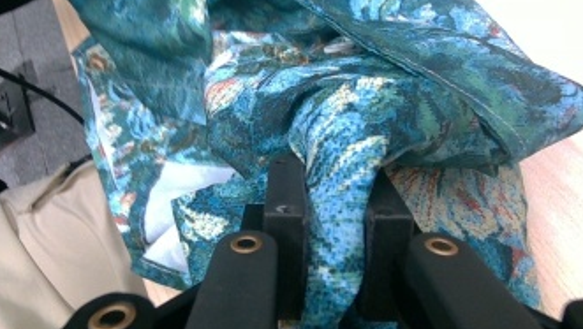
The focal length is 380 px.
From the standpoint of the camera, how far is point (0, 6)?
1.086 metres

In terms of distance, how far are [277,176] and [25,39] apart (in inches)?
68.46

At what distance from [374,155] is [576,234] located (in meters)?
0.118

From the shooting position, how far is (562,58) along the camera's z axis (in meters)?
0.179

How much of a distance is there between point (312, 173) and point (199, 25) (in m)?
0.126

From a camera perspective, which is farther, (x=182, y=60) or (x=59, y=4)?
(x=59, y=4)

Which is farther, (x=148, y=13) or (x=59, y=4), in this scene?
(x=59, y=4)

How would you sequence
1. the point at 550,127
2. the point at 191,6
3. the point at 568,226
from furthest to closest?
the point at 191,6 > the point at 568,226 > the point at 550,127

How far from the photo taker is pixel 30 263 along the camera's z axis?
0.335 m

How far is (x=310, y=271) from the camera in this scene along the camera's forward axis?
8.0 centimetres

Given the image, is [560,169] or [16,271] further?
[16,271]

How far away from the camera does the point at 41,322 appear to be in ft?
1.024

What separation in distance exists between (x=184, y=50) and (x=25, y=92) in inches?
55.19

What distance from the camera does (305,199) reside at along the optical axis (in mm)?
81

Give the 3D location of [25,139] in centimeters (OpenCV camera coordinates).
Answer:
(-86.2, -8.0, 121.1)

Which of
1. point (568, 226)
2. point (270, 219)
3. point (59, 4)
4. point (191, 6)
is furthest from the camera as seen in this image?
point (59, 4)

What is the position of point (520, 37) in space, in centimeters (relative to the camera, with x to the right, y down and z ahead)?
(11.3, -6.3, 18.8)

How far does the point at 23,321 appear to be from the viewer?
313 mm

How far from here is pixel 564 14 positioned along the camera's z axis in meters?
0.187

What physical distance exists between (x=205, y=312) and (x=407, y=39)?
0.106 m

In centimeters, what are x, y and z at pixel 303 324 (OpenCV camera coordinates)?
(0.2, 3.3, 8.0)

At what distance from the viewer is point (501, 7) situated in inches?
7.80

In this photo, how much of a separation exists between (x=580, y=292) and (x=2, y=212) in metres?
0.453
